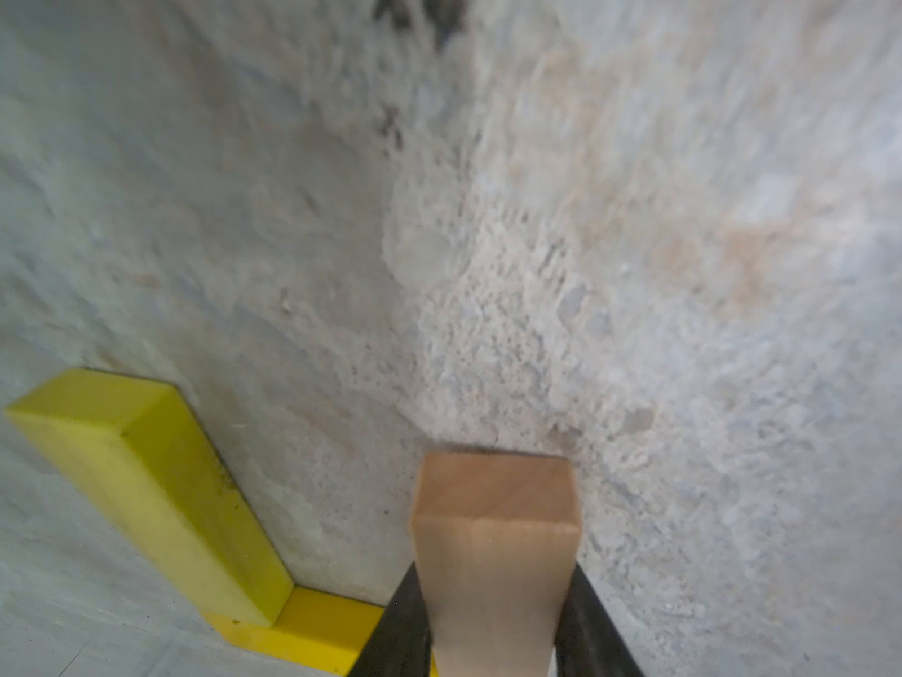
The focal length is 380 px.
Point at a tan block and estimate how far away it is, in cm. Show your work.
Position in the image: (494, 527)
Endpoints: (415, 563), (575, 563)
Size in the image = 575 - 415 = 160 px
Real size ~ 2.9 cm
Distance from the camera = focal length * real size / size in the image = 380 * 2.9 / 160 = 6.9 cm
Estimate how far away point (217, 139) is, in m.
0.05
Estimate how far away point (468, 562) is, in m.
0.07
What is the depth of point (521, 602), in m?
0.07
